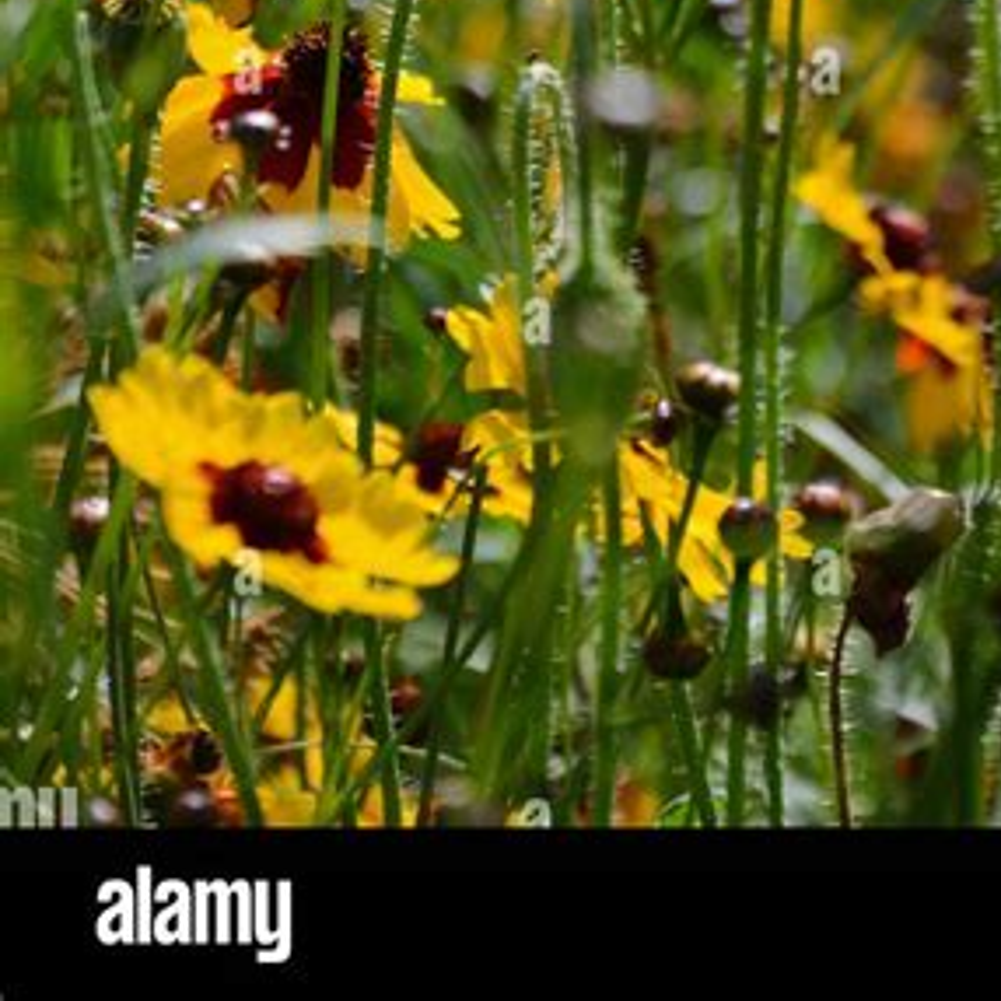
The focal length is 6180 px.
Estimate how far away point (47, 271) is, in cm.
68.6
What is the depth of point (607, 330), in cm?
51.6
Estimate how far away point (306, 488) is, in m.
0.550
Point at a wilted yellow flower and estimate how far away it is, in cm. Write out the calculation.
Location: (271, 488)
Edge pixels: (92, 390), (425, 586)
Size in pixels = √((425 − 92)² + (586 − 390)²) = 386 px
True size ≈ 3.4 cm
Depth = focal length × true size ÷ size in pixels = 6180 × 3.4 ÷ 386 = 54.4 cm
